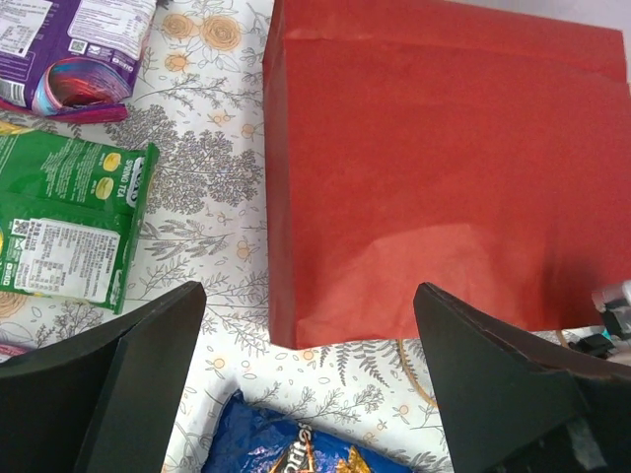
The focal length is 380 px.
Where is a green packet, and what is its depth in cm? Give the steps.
Pixel: (73, 194)
Edges: (56, 296), (79, 140)
Apparent size = sqrt((79 - 56)^2 + (296 - 140)^2) = 158 px
True size ≈ 12.7 cm
Distance = focal length * true size / apparent size = 380 * 12.7 / 158 = 30.5 cm
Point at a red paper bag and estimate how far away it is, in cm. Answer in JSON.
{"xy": [448, 148], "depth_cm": 27.2}
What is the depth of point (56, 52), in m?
0.31
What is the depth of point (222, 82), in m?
0.37
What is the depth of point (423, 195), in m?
0.26
